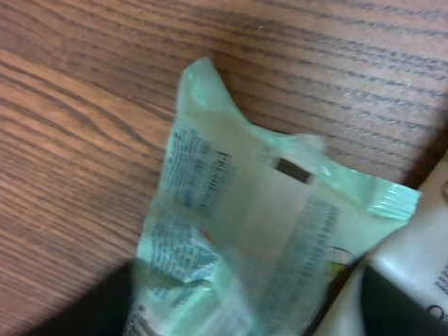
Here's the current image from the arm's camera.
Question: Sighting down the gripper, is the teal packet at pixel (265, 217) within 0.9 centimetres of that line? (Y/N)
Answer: N

